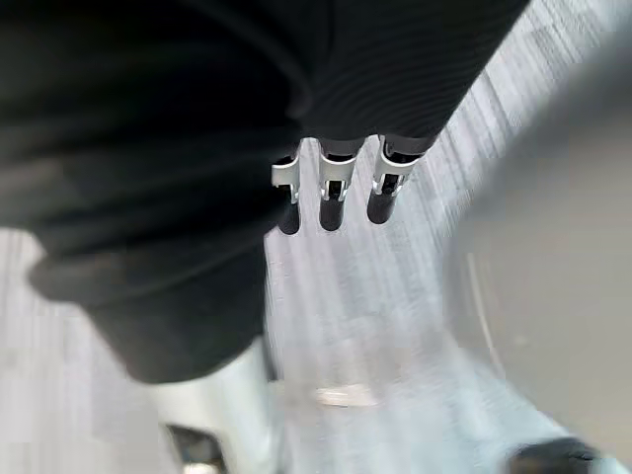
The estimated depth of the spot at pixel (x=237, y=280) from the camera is 6 centimeters.
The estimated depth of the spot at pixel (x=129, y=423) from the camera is 73 centimeters.
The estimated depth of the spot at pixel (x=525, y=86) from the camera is 53 centimeters.
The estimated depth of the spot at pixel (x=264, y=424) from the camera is 7 centimeters.
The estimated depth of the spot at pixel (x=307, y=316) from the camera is 60 centimeters.
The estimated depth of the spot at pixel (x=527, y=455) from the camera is 43 centimeters.
